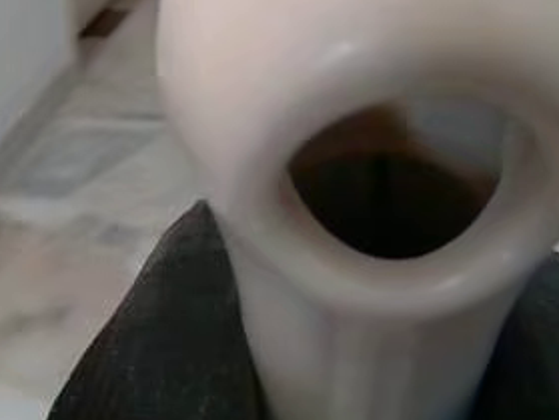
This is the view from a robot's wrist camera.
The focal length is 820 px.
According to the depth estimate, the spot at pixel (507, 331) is 7 centimetres from the camera.
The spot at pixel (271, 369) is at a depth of 7 centimetres.
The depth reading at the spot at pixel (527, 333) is 7 centimetres.
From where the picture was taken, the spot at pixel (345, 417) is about 7 centimetres away.
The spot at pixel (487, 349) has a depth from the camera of 6 centimetres.
